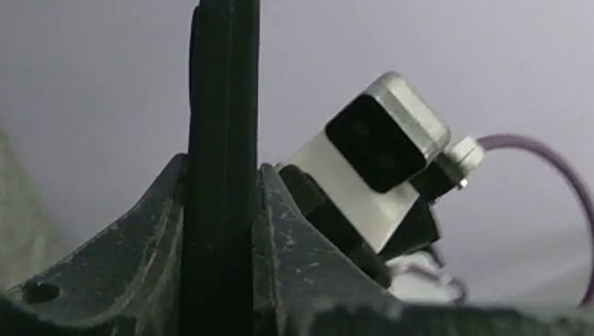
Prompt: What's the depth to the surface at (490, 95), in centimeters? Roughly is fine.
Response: Estimated at 87 centimeters.

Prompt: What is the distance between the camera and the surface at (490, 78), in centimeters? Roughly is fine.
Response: It's roughly 87 centimeters from the lens.

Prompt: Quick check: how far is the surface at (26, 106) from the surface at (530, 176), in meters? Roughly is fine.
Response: Just about 0.67 meters.

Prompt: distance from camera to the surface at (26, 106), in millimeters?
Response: I'd estimate 835 millimeters.

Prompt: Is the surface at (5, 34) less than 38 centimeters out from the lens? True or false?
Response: false

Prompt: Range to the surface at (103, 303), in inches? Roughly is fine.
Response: Roughly 3 inches from the viewpoint.

